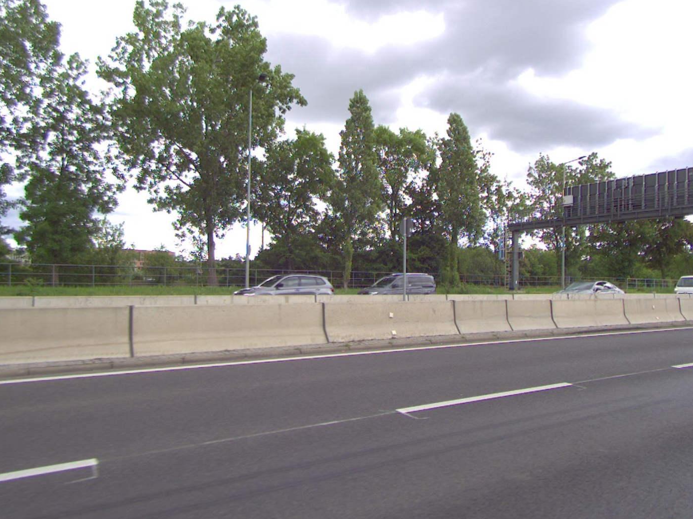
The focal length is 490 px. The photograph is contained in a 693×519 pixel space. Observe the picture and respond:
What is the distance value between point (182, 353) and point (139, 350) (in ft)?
2.09

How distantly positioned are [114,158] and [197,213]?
8.10 meters

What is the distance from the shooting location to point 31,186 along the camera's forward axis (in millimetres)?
27321

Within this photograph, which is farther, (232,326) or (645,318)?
(645,318)

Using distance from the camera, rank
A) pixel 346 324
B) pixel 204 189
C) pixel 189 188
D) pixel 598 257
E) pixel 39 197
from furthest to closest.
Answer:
pixel 598 257, pixel 189 188, pixel 204 189, pixel 39 197, pixel 346 324

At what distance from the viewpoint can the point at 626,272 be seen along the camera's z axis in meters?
65.8

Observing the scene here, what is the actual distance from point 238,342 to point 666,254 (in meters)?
72.8

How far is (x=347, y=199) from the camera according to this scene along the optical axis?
32.0 metres

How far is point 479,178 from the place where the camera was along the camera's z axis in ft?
147

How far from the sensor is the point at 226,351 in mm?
7709

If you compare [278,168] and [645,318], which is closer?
[645,318]

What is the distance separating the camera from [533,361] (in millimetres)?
8182

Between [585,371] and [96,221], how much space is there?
29.3 meters

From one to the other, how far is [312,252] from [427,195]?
13098 millimetres

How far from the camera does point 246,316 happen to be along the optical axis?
8.51m

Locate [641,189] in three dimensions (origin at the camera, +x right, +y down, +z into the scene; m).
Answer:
(18.89, -4.27, 32.59)

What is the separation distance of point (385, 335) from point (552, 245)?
165ft

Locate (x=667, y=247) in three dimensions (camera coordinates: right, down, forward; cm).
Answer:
(4233, -157, 6733)

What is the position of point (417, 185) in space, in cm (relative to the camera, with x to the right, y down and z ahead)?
(629, -632, 4436)

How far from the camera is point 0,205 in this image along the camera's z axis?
26017 mm

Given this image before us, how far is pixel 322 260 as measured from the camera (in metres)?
41.3

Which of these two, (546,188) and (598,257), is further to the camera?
(598,257)

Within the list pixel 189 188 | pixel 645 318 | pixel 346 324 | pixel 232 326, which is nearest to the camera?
pixel 232 326
